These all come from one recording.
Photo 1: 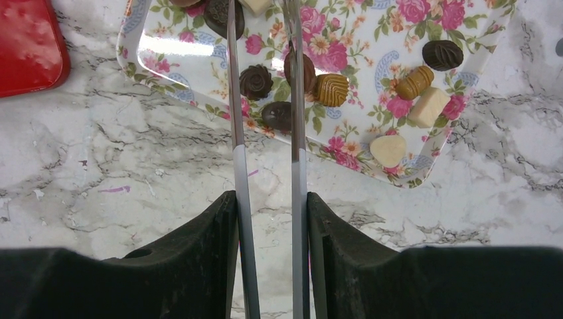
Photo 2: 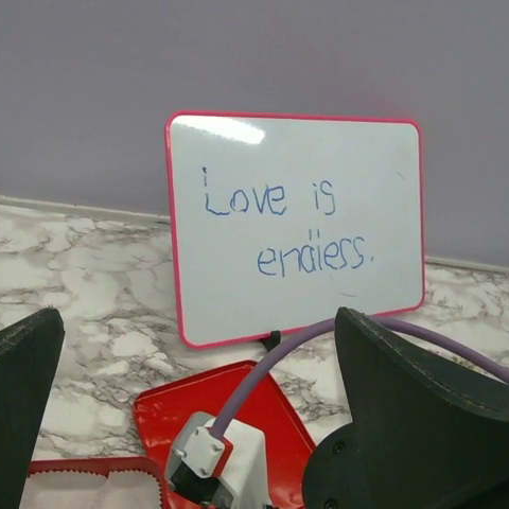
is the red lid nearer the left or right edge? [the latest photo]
Left.

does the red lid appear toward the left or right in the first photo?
Left.

